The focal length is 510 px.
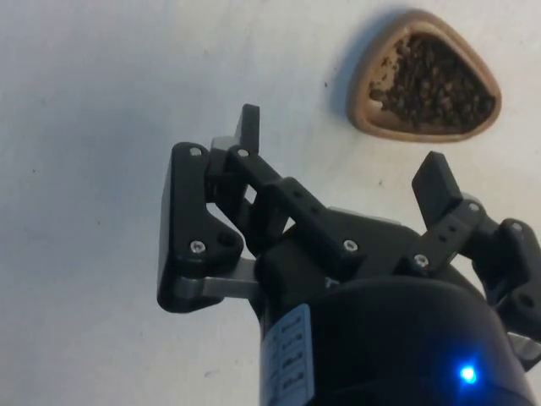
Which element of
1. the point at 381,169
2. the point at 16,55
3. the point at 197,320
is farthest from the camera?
the point at 197,320

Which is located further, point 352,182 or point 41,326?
point 41,326

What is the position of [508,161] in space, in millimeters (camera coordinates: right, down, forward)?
(165, -36, 363)

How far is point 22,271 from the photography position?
41.8 centimetres

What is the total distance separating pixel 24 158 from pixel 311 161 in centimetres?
20.1

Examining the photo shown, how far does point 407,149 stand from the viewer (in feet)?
1.17

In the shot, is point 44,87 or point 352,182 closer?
point 44,87

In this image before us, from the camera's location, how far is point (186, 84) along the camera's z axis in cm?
33.2

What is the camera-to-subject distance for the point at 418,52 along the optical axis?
0.31 meters

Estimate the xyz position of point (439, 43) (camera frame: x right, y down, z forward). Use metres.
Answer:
(0.097, -0.098, 0.302)

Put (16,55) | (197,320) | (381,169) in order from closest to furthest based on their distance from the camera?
(16,55)
(381,169)
(197,320)

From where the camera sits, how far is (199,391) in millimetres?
505

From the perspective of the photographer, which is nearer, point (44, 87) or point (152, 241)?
point (44, 87)

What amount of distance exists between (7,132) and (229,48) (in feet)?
0.53

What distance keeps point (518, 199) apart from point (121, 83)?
29.1 cm

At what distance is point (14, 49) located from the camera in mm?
319

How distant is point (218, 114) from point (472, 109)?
0.533 ft

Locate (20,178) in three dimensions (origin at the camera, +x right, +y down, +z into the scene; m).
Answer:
(-0.180, -0.024, 0.370)

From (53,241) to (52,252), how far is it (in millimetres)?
11

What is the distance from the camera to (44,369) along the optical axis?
1.593ft

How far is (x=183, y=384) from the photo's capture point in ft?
1.64

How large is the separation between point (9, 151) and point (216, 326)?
0.22 meters

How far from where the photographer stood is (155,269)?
1.370 ft
